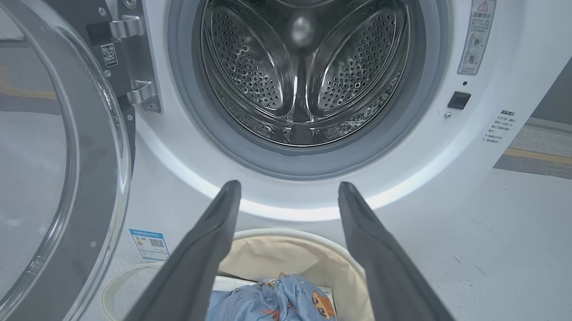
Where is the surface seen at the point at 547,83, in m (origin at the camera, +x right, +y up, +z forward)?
(0.330, 0.100, 0.284)

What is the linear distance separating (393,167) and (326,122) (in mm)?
132

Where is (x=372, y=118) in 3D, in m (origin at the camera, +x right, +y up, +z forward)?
(0.130, 0.062, 0.365)

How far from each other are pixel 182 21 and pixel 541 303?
1056mm

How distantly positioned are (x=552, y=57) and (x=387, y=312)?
39.0 cm

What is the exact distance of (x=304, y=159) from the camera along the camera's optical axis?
0.417 metres

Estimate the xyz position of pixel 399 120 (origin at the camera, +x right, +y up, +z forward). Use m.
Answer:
(0.163, 0.056, 0.347)

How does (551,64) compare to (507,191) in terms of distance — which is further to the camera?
(507,191)

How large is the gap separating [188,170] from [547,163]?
1.634m

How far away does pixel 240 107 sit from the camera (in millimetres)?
381

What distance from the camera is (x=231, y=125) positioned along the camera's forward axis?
0.391 metres

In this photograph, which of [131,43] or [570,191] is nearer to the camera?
[131,43]

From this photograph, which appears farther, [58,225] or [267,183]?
[267,183]

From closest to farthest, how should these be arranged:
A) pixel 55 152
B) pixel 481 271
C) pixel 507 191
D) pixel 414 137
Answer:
1. pixel 55 152
2. pixel 414 137
3. pixel 481 271
4. pixel 507 191

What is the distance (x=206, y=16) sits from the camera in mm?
310

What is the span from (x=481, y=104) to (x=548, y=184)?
134.0 cm

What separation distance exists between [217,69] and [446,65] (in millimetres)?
299

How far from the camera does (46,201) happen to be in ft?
0.744

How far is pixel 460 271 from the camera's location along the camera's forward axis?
66.2cm

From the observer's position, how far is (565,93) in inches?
51.13

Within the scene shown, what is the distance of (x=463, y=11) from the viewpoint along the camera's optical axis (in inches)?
10.59

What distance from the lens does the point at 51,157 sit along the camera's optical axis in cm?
22.3

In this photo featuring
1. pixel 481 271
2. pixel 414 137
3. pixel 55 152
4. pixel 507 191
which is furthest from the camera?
pixel 507 191
